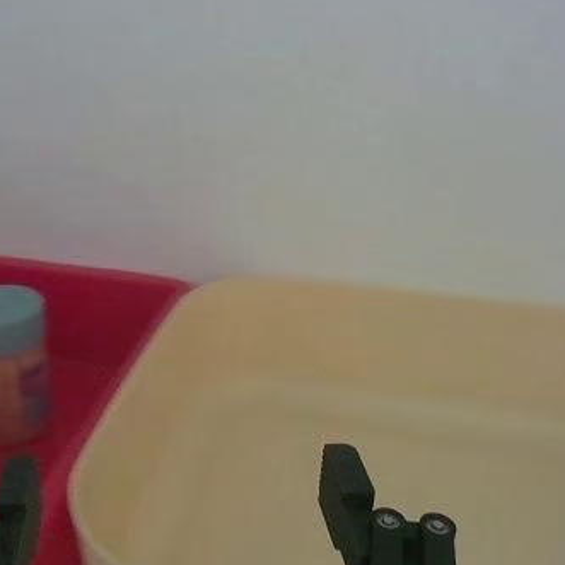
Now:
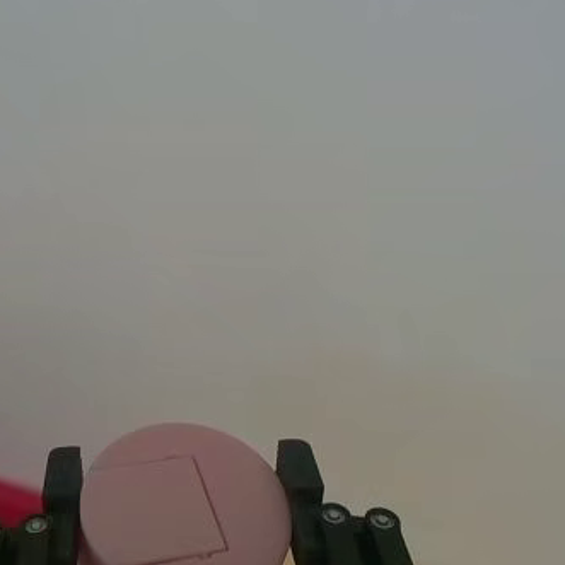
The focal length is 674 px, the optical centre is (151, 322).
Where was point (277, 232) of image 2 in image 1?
out of view
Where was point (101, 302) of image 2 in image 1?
[203, 90]
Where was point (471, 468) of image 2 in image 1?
[532, 194]
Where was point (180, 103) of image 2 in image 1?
out of view
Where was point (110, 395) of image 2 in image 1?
[213, 178]
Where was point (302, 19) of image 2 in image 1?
out of view
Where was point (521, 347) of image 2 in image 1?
out of view
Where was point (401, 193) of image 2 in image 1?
out of view
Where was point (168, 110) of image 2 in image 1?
out of view
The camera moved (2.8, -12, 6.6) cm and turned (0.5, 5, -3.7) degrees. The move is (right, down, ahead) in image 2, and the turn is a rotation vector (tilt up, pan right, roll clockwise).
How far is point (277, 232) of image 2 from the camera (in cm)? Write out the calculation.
Same point in image 1: out of view, so can't triangulate
Estimated depth: about 28.1 cm
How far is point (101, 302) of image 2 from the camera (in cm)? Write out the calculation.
Same point in image 1: (203, 90)
Lens distortion: small
Without the rotation = (203, 90) rotated by (-0.5, -5, 3.7) degrees = (159, 99)
Parallax in y = 99 - 302 = -203 px
Pixels from centre = 99 - 322 = -223 px
Depth = (focal length * move down - pixels from centre * move ahead) / parallax = (674 * (-12) - (-223) * 6.6) / (-203) = (-8088 - (-1471.8)) / (-203) = -6616.2 / (-203) = 32.6 cm
